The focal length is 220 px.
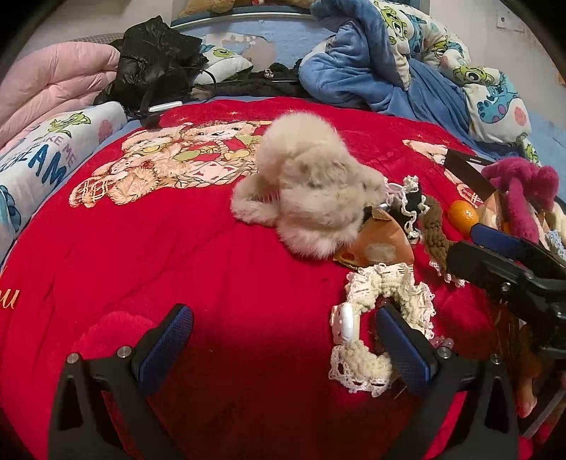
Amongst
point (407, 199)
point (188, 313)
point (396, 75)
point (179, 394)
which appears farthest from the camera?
point (396, 75)

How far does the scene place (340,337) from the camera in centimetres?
9.4

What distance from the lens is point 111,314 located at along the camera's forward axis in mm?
94

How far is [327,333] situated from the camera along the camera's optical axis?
10.4 cm

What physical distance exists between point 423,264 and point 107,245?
24.5cm

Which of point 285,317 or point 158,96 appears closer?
point 285,317

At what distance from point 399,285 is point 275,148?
0.340ft

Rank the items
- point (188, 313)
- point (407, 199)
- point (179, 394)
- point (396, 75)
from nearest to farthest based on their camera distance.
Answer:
point (179, 394) < point (188, 313) < point (407, 199) < point (396, 75)

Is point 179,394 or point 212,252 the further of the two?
point 212,252

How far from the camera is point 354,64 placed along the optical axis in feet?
1.74

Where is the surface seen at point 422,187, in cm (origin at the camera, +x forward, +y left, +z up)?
(23.4, -18.1, 7.3)

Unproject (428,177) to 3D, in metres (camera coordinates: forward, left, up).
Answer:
(0.257, -0.214, 0.096)

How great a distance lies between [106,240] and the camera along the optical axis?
13.2 centimetres

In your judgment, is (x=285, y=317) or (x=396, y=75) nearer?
(x=285, y=317)

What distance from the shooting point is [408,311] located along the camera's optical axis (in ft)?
0.32

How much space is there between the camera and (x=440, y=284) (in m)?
0.13

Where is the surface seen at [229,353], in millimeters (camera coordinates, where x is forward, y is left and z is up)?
(92, 26, -53)

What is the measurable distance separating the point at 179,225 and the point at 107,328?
0.302ft

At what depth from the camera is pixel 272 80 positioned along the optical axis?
0.71 meters

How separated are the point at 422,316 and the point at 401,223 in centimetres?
6.2

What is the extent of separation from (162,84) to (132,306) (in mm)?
815

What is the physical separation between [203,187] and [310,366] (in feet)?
0.56

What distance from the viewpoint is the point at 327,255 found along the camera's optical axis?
0.12 meters
